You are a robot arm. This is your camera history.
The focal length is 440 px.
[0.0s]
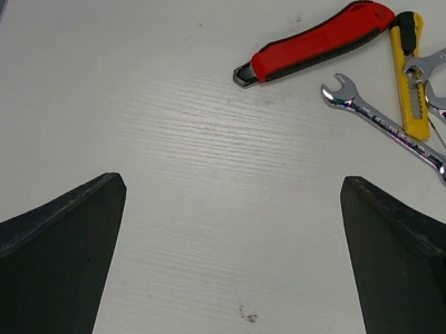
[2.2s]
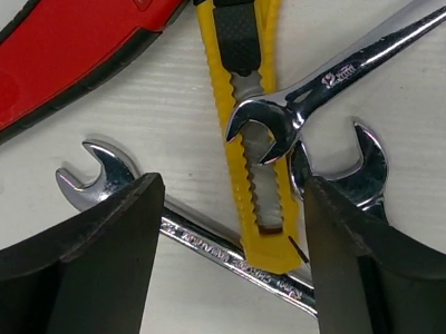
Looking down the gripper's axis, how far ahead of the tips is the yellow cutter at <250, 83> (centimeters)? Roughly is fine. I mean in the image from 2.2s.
3 cm.
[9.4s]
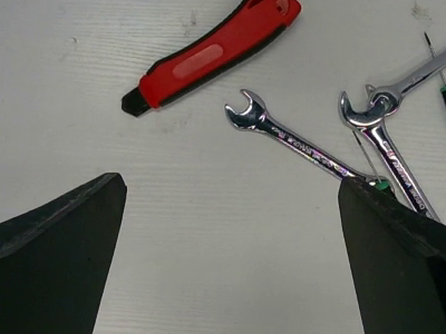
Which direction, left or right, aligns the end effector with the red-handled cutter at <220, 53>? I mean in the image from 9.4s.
Left.
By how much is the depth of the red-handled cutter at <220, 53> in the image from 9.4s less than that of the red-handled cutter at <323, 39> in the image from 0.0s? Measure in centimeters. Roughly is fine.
6 cm.
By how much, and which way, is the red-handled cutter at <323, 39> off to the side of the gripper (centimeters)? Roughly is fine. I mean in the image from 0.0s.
Right by 7 cm.
